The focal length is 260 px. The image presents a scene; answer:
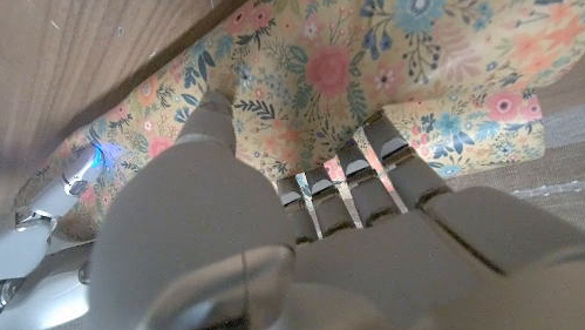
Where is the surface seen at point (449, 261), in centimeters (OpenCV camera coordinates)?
(3.4, 1.9, 5.7)

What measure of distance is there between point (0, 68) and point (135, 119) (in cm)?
8.1

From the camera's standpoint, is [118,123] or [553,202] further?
[553,202]

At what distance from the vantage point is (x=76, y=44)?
14.0 centimetres

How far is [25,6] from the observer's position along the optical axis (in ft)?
0.398

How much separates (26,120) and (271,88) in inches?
7.95

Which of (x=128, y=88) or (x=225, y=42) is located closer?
(x=225, y=42)

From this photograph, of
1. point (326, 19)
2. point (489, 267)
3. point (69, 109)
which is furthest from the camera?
point (69, 109)

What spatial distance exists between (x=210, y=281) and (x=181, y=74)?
4.33 inches

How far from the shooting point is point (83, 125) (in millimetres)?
199

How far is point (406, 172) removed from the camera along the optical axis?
92 millimetres

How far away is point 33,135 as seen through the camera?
0.683 ft

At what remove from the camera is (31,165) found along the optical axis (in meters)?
0.248

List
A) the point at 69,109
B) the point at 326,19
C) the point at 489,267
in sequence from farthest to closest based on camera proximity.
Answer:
1. the point at 69,109
2. the point at 326,19
3. the point at 489,267

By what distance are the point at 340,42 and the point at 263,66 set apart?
0.034 m

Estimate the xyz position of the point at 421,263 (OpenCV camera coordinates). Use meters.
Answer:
(0.028, 0.020, 0.058)

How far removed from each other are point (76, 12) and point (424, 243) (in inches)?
6.78

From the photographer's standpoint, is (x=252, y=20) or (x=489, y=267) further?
(x=252, y=20)

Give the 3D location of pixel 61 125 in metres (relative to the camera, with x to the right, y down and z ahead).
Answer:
(-0.176, -0.028, 0.199)

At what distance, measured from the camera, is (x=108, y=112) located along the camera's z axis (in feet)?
0.559

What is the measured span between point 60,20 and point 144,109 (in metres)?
0.052

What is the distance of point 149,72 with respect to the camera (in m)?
0.159

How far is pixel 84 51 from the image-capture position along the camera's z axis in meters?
0.144
